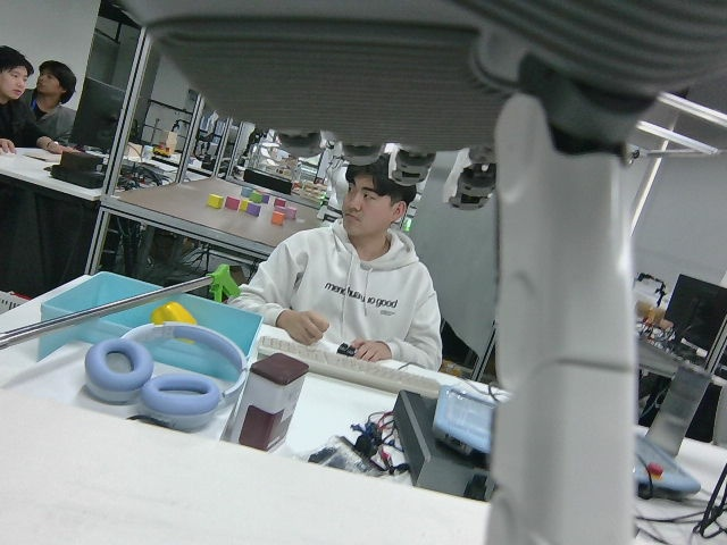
**Question:** Which of the two, pixel x=350, y=299 or pixel x=693, y=497, is further from the camera?
**Answer:** Pixel x=350, y=299 is deeper.

**Question:** Report the depth value at pixel x=173, y=470.
**Answer:** That's 54.6cm.

**Question:** Depth estimate for pixel x=478, y=22, please.
**Answer:** That's 7.5cm.

**Question:** Estimate the distance between the camera and pixel x=155, y=305.
**Answer:** Roughly 99.0cm.

